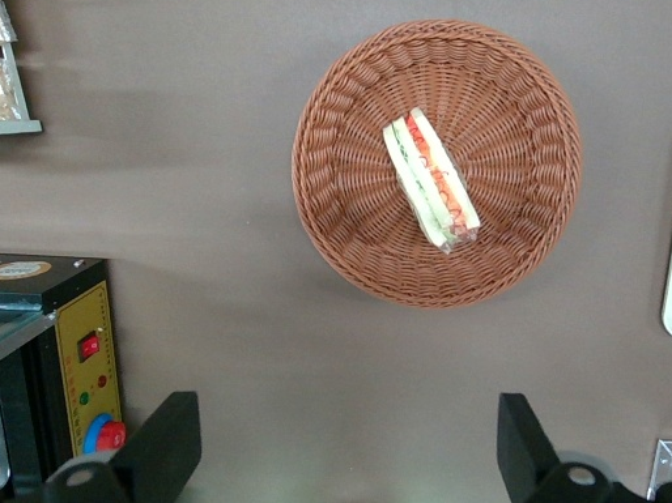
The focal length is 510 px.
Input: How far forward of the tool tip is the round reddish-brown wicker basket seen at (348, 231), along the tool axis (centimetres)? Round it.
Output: Approximately 41 centimetres.
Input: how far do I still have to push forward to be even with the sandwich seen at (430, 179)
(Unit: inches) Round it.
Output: Something like 13 inches.
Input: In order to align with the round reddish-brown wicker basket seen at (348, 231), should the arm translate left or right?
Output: Pretty sure it's left.
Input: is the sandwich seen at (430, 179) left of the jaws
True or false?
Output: false
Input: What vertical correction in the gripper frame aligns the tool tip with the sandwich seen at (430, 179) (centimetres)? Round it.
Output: Move 5 centimetres up.
